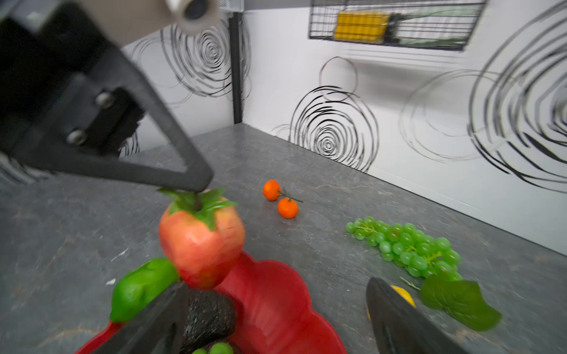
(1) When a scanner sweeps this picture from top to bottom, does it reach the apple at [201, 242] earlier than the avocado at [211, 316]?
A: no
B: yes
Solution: B
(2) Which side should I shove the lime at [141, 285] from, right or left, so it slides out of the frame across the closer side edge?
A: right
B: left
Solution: A
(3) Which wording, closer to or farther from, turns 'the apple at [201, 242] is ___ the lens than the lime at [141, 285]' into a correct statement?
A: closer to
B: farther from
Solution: A
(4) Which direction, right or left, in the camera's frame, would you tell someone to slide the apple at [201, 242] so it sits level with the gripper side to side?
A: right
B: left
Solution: A
